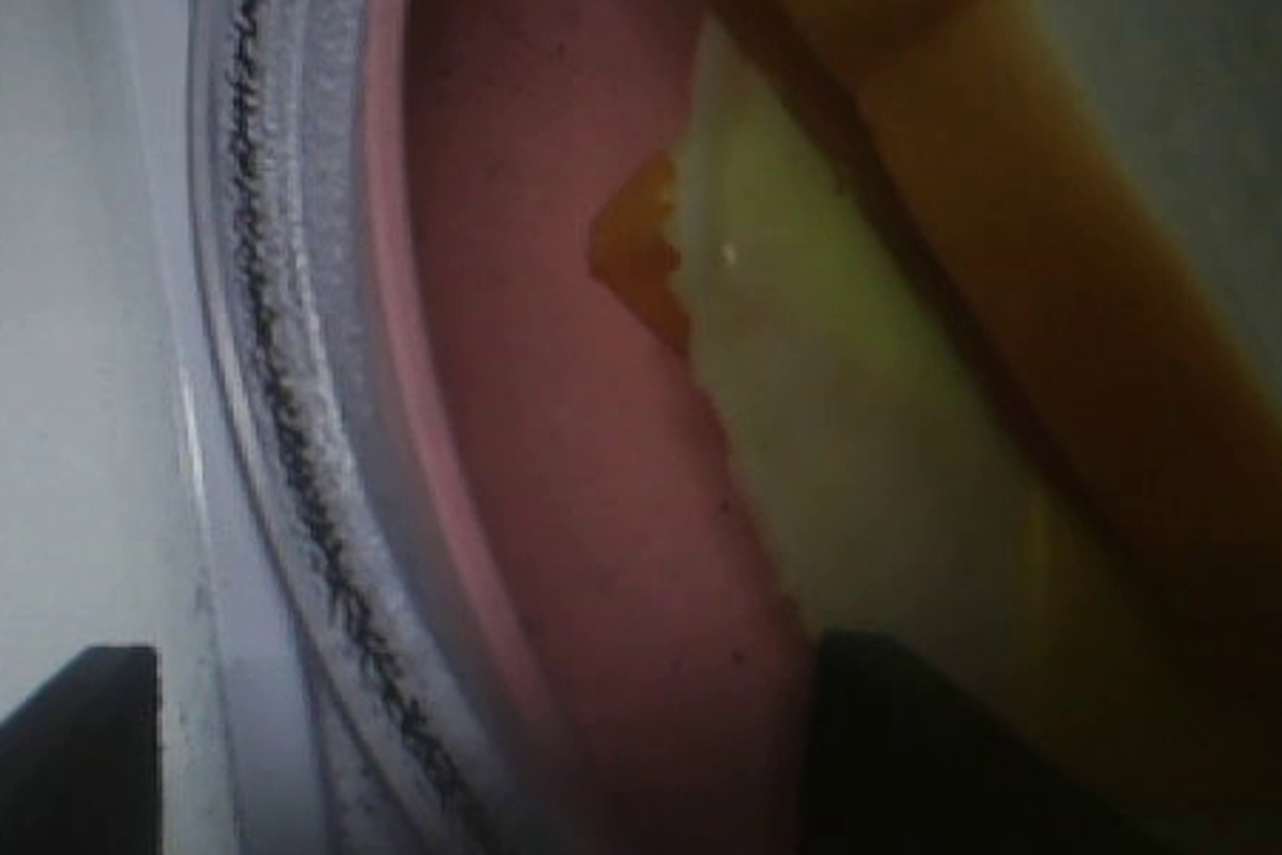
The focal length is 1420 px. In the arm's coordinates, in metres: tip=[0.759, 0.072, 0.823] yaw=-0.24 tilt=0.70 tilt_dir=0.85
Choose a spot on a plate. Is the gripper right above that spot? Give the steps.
Plate: at (539, 314)
Spot straight below the gripper: (430, 746)
Offset right in the image ≈ 0.012 m
Offset up in the image ≈ 0.043 m
Image right, in the arm's axes = (cos(yaw), sin(yaw)) = (cos(-0.24), sin(-0.24)) = (0.971, -0.238)
Image up, in the arm's axes = (-sin(yaw), cos(yaw)) = (0.238, 0.971)
Move = offset right · image right + offset up · image up = 0.012 · (0.971, -0.238) + 0.043 · (0.238, 0.971) = (0.022, 0.039) m
Goal = tip + move = (0.759, 0.072) + (0.022, 0.039) = (0.781, 0.111) m
Length of the move = √(0.022² + 0.039²) = 0.045 m
Lined up (within 0.02 m)? 0.045 ≥ 0.02, so no
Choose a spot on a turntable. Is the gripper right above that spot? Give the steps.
Turntable: at (300, 457)
Spot straight below the gripper: (430, 746)
Offset right in the image ≈ -0.012 m
Offset up in the image ≈ 0.027 m
Image right, in the arm's axes = (cos(yaw), sin(yaw)) = (cos(-0.24), sin(-0.24)) = (0.971, -0.238)
Image up, in the arm's axes = (-sin(yaw), cos(yaw)) = (0.238, 0.971)
Move = offset right · image right + offset up · image up = -0.012 · (0.971, -0.238) + 0.027 · (0.238, 0.971) = (-0.005, 0.029) m
Goal = tip + move = (0.759, 0.072) + (-0.005, 0.029) = (0.754, 0.101) m
Length of the move = √((-0.005)² + 0.029²) = 0.029 m
Lined up (within 0.02 m)? 0.029 ≥ 0.02, so no
